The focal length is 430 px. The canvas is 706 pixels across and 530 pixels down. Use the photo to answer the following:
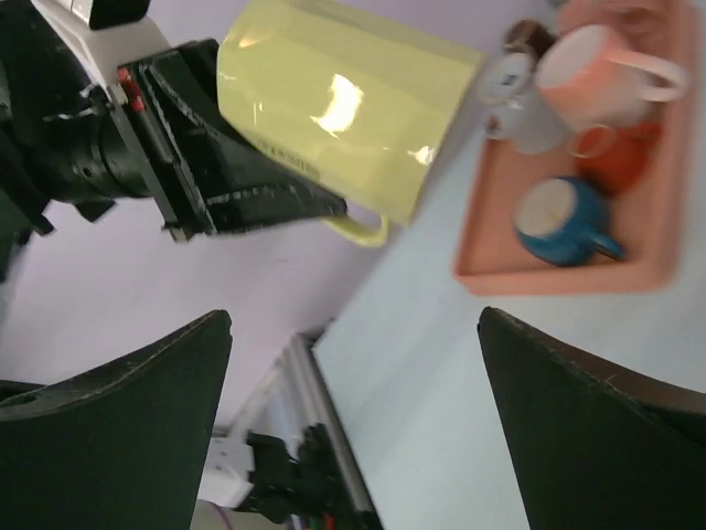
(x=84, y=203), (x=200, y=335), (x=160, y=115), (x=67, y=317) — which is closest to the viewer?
(x=200, y=335)

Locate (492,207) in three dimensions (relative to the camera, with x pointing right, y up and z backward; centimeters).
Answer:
(18.6, 7.0, -57.0)

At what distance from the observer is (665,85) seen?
16.36 inches

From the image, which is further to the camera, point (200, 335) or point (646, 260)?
point (646, 260)

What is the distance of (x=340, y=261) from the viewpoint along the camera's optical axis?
0.792m

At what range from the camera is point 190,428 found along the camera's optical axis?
0.113 metres

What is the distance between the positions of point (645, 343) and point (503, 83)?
0.323 meters

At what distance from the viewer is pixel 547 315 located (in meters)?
0.463

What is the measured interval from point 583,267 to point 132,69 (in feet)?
1.335

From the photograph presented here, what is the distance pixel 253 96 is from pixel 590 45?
1.344 ft

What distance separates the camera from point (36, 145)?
0.263m

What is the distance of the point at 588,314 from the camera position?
43.0 cm

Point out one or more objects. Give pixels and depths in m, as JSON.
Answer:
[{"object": "tray", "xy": [651, 237], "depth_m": 0.377}, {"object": "blue mug", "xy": [563, 221], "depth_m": 0.404}, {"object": "pink mug", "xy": [601, 72], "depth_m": 0.409}]

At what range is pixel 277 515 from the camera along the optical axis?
0.525 m

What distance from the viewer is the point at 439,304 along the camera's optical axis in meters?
0.593

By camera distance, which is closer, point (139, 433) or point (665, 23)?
point (139, 433)

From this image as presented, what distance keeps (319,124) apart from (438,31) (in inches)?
23.28

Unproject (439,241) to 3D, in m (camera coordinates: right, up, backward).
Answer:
(0.130, 0.028, -0.643)
